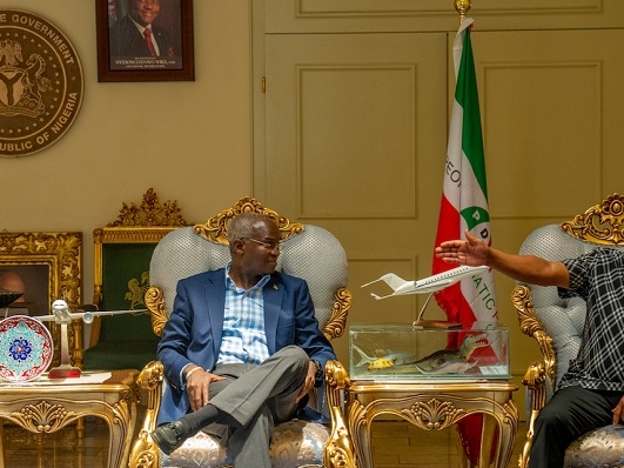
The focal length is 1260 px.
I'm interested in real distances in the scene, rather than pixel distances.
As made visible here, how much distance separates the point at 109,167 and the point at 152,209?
0.37 m

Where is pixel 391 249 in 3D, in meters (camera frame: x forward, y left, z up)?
(7.22, -0.46, -0.09)

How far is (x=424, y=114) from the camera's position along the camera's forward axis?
719 cm

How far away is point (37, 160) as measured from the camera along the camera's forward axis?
725cm

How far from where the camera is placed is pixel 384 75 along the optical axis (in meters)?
7.17

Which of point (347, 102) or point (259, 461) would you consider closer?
point (259, 461)

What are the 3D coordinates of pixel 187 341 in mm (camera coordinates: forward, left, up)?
(4520, 450, -388)

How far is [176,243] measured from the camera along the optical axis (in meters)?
4.82

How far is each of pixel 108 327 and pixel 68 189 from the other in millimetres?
865

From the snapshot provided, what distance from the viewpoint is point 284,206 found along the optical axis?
285 inches

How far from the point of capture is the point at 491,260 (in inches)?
167

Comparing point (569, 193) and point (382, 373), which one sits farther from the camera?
point (569, 193)

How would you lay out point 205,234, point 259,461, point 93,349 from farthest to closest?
point 93,349, point 205,234, point 259,461

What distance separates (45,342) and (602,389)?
1909 mm

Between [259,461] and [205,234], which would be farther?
[205,234]

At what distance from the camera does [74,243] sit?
23.5 ft

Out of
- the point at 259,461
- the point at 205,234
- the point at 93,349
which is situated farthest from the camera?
the point at 93,349

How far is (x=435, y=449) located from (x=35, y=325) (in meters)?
2.62

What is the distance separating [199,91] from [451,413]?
136 inches

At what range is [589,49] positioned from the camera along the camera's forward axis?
7118mm

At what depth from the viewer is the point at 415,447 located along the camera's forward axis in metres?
6.36

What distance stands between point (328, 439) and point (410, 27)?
11.6ft

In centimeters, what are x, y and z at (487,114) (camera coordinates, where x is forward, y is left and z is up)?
(714, -99, 67)
